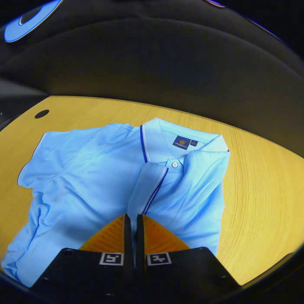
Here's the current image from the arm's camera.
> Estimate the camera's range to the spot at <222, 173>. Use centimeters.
Around 19.9 cm
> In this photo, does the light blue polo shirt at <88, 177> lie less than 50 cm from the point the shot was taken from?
Yes
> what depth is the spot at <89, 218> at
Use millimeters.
Around 142 mm
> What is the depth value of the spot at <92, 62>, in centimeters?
Around 22.7 cm
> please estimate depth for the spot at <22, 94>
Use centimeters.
Around 30.3 cm
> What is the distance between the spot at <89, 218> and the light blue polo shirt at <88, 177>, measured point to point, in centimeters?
Around 7.3 cm
